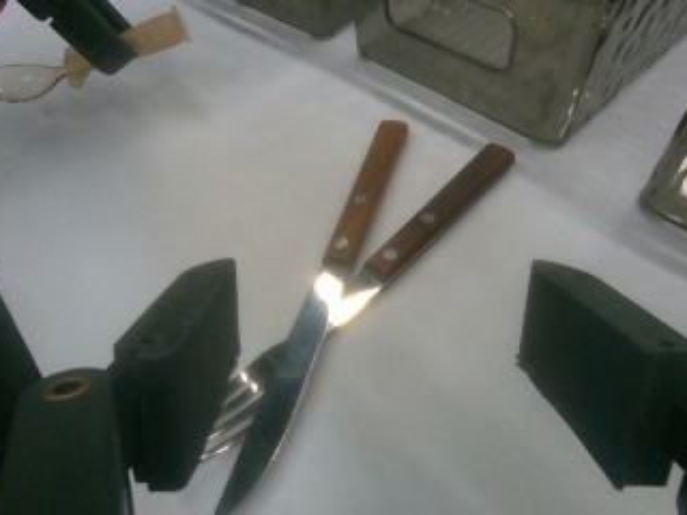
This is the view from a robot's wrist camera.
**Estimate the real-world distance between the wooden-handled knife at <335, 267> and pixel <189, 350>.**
about 134mm

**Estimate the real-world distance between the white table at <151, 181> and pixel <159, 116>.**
about 59mm

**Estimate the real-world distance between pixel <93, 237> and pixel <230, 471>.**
about 145mm

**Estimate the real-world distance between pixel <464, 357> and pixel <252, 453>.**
about 86mm

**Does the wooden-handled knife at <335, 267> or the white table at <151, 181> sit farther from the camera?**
the white table

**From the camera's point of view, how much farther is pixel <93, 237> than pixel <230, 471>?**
about 74mm

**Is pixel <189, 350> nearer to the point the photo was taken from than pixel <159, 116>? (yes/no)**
yes

